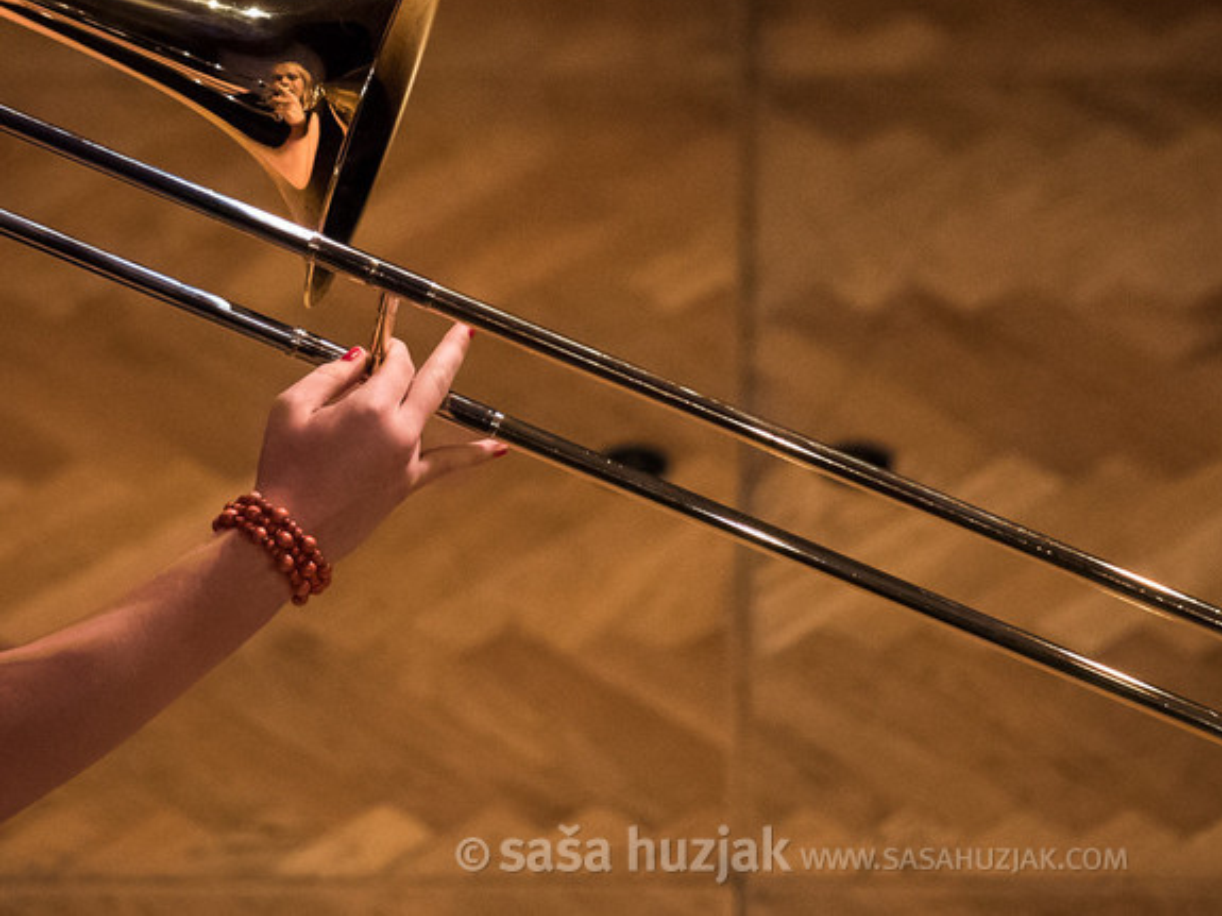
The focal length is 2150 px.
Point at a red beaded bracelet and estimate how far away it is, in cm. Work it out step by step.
Position in the image: (279, 543)
Endpoints: (232, 500), (326, 585)
Size in the image = sqrt((326 - 232)**2 + (585 - 500)**2) = 127 px
True size ~ 6.3 cm
Depth = focal length * true size / size in the image = 2150 * 6.3 / 127 = 106.7 cm
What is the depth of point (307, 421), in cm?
109.2
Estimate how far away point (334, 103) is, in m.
1.13
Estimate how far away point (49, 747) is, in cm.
102.2
